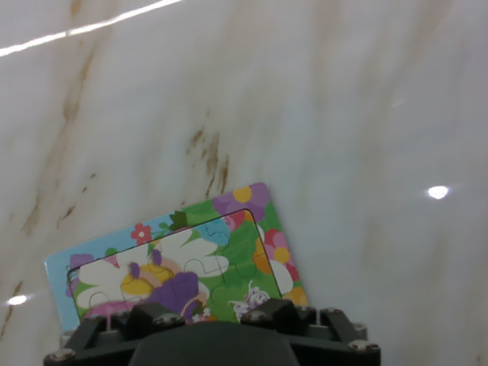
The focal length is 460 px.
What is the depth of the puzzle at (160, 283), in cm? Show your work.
Real size ≈ 14.7 cm
Edges: (60, 317), (285, 242)
Size in the image = √((285 - 60)² + (317 - 242)²) = 237 px
Depth = focal length × real size / size in the image = 460 × 14.7 / 237 = 28.5 cm
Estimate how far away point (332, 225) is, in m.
0.28
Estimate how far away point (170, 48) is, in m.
0.30
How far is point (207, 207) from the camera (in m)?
0.29
